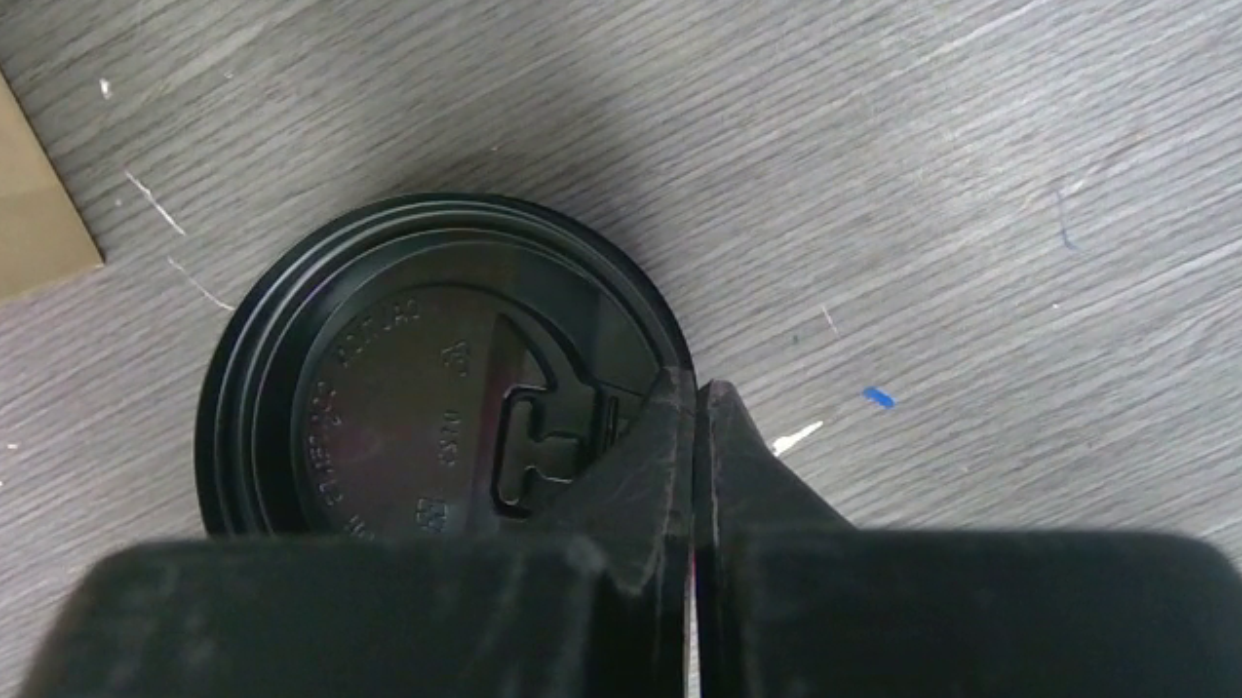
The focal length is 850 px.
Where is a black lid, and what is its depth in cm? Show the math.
Position in the image: (451, 344)
Opposite edges: (211, 365), (689, 365)
Size in the image = 689 - 211 = 478 px
Physical size ≈ 9.2 cm
Depth = focal length * physical size / size in the image = 850 * 9.2 / 478 = 16.4 cm
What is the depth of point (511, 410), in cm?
16.8
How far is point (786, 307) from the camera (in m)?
0.190
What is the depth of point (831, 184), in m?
0.182
